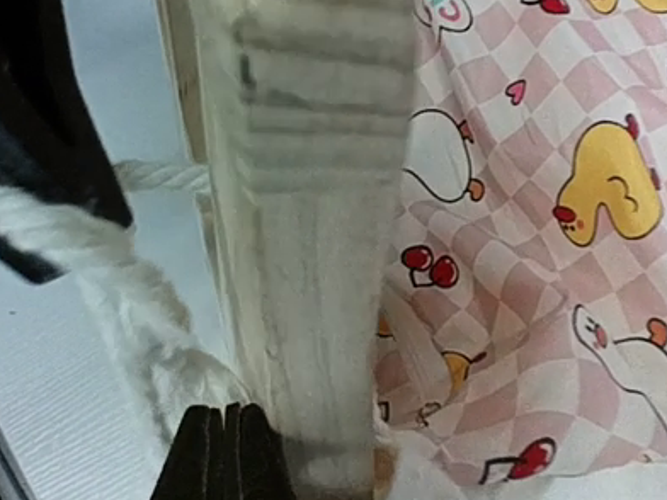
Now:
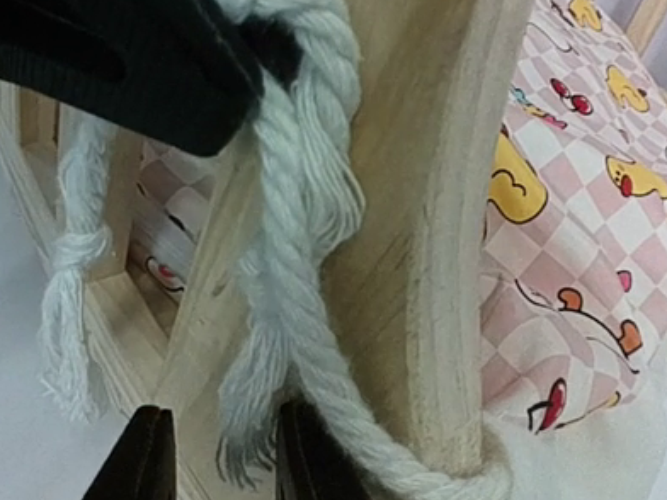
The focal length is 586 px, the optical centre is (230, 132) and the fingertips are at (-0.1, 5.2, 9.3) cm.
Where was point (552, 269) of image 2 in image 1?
[648, 295]
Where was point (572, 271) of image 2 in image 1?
out of view
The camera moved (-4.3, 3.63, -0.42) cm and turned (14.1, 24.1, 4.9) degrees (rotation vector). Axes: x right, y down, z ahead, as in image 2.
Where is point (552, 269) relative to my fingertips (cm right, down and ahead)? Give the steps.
Same point in image 1: (648, 295)
Lens distortion: too large to triangulate
Estimated depth ≈ 17.5 cm
Right of the camera ≈ 10.9 cm
Down from the camera ≈ 4.7 cm
From the fingertips = (right, down, depth) - fingertips = (10.9, 4.7, 17.5) - (-0.1, 5.2, 9.3) = (11.0, -0.5, 8.2) cm
Between the fingers? no
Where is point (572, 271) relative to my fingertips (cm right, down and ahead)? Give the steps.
Same point in image 1: out of view, so can't triangulate
Estimated depth ≈ 17.2 cm
Right of the camera ≈ 11.6 cm
Down from the camera ≈ 4.7 cm
From the fingertips = (right, down, depth) - fingertips = (11.6, 4.7, 17.2) - (-0.1, 5.2, 9.3) = (11.7, -0.5, 7.9) cm
Between the fingers? no
